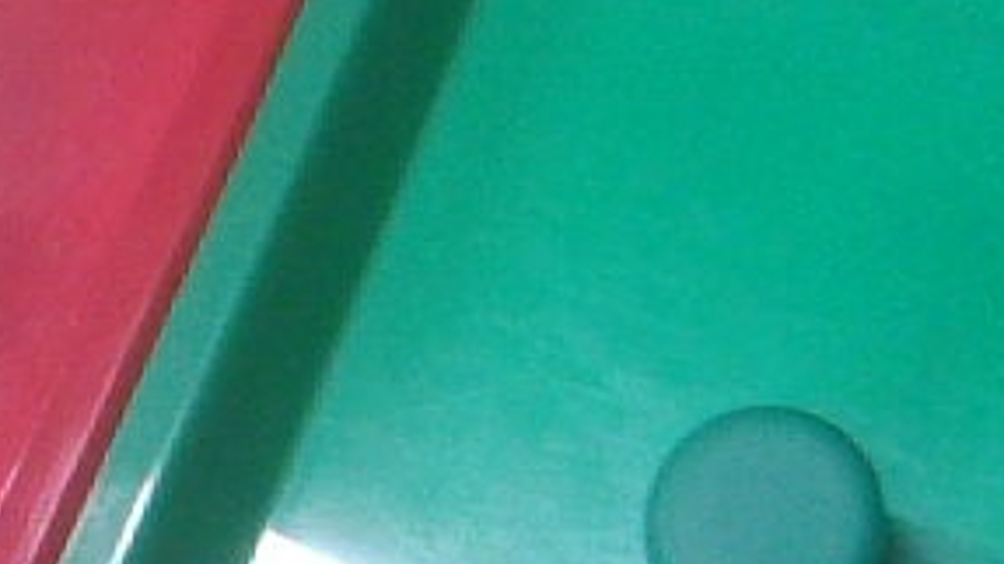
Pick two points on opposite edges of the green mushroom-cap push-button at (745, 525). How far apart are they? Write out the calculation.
Real size ≈ 3.7 cm
Edge pixels: (648, 525), (886, 525)
Size in pixels = 886 − 648 = 238 px
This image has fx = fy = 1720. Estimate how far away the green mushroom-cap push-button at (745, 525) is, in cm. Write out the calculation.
Distance = focal length × real size ÷ size in pixels = 1720 × 3.7 ÷ 238 = 26.7 cm
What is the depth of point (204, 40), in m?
0.395
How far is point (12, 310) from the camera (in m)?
0.379
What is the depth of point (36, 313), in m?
0.378
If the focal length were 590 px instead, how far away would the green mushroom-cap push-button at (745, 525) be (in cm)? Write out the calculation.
Distance = focal length × real size ÷ size in pixels = 590 × 3.7 ÷ 238 = 9.2 cm
